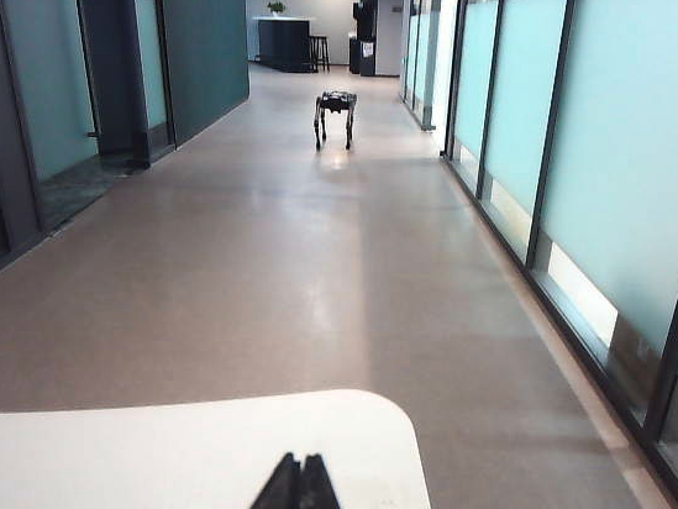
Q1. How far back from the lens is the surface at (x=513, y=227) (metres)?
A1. 2.932 metres

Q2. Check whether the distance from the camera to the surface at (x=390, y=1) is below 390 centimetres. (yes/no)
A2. no

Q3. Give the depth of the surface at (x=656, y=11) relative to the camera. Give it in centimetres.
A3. 152.6 centimetres

